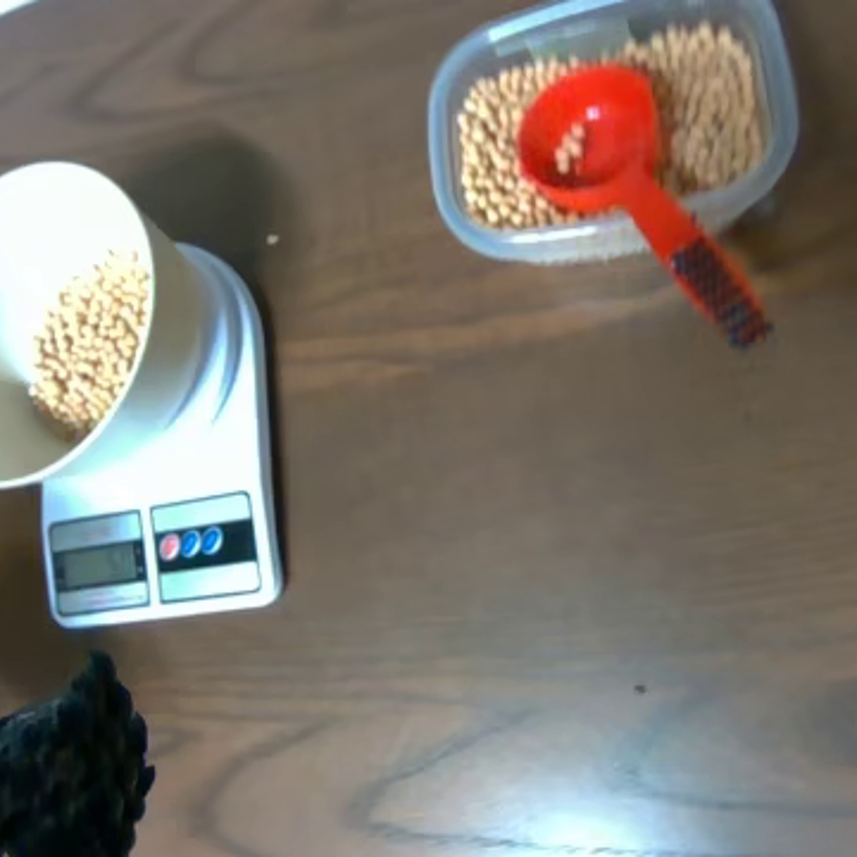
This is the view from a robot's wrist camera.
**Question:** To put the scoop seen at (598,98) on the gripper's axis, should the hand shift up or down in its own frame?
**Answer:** Up

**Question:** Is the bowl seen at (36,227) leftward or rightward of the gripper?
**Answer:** Left

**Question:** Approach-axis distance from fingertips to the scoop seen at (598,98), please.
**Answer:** 31.6 cm

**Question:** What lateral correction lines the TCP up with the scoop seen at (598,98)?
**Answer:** Right: 4.7 cm

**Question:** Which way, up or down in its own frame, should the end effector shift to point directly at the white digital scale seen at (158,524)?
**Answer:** Down

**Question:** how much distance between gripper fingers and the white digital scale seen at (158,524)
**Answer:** 38.9 cm

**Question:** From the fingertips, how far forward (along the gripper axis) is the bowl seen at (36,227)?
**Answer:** 36.1 cm

